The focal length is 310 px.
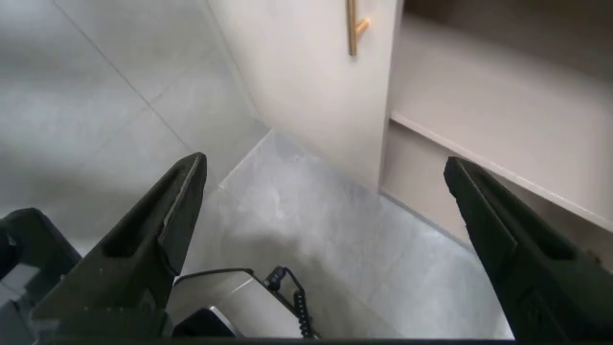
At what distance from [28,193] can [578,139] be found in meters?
0.951

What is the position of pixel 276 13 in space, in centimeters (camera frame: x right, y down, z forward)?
(-4.4, -24.3, 47.5)

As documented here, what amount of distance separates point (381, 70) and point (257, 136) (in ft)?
1.911

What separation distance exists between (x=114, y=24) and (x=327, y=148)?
1.553 feet

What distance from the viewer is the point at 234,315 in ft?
2.026

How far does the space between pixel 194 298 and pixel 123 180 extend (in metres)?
0.329

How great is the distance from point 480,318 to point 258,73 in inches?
28.44

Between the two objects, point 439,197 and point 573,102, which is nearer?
point 573,102

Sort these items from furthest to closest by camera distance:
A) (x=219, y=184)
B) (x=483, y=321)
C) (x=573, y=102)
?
(x=219, y=184) → (x=483, y=321) → (x=573, y=102)

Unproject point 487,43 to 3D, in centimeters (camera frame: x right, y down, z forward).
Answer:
(31.3, -22.2, 53.3)

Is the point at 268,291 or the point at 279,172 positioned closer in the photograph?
the point at 268,291

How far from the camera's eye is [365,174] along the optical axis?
68.3 cm

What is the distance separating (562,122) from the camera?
459mm

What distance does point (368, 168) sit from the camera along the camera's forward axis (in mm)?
650

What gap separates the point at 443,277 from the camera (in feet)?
2.408

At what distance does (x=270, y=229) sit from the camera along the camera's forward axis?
845 mm

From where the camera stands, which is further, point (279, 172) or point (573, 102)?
point (279, 172)

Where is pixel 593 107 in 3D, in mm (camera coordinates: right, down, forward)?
(426, -96, 458)

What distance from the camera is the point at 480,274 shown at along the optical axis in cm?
72.8

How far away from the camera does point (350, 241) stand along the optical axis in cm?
80.1

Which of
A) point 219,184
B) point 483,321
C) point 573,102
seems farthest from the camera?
point 219,184

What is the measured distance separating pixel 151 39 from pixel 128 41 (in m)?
0.044

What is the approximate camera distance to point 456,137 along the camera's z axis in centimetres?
47.2
